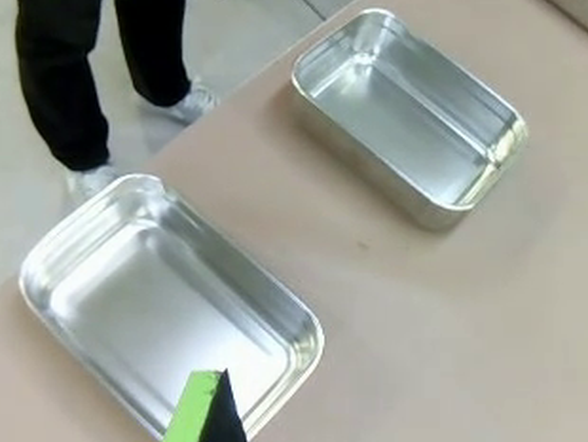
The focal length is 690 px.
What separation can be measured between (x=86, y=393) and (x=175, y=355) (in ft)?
0.23

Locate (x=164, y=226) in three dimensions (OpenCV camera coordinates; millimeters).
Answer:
(-94, 4, 493)

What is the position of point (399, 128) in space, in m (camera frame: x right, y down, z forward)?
(0.091, -0.081, 0.588)

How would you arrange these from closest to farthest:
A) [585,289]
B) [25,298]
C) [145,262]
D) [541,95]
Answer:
[25,298] < [145,262] < [585,289] < [541,95]

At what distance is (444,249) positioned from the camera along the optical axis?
0.55 metres

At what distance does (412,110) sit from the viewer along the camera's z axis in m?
0.60

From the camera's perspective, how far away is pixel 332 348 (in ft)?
1.63

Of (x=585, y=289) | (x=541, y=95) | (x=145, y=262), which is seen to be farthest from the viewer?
(x=541, y=95)

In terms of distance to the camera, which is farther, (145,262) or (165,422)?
(145,262)

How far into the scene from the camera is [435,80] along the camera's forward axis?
583mm

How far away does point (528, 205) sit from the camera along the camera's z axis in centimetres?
57.9

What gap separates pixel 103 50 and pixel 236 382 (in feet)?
4.52

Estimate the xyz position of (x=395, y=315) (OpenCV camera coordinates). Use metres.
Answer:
(0.076, 0.072, 0.515)

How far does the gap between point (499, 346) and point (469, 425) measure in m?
0.07

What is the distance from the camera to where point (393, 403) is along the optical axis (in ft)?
1.59

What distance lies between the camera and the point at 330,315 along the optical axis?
508mm

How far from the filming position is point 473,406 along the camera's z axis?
0.49 m

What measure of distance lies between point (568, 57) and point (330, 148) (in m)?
0.30

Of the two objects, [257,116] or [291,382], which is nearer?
[291,382]

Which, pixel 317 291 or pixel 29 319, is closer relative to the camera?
pixel 29 319

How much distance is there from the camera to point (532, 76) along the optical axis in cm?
64.8

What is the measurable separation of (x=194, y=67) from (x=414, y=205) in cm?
127.6

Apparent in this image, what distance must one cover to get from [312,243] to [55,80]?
837mm
